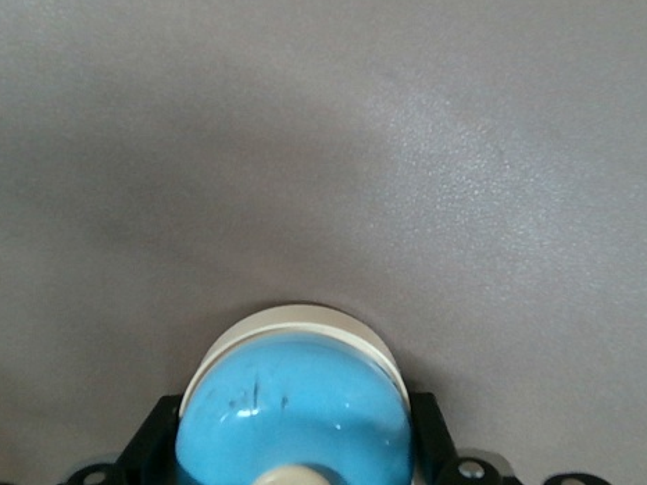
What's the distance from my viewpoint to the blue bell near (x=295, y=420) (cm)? 12.0 centimetres
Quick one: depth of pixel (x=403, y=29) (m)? 0.143 metres
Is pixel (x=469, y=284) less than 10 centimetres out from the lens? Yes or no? No
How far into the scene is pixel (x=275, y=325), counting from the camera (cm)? 14.2 centimetres
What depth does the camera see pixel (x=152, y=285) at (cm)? 15.2 centimetres
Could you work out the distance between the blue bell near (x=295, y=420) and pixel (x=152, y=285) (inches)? 2.3 inches
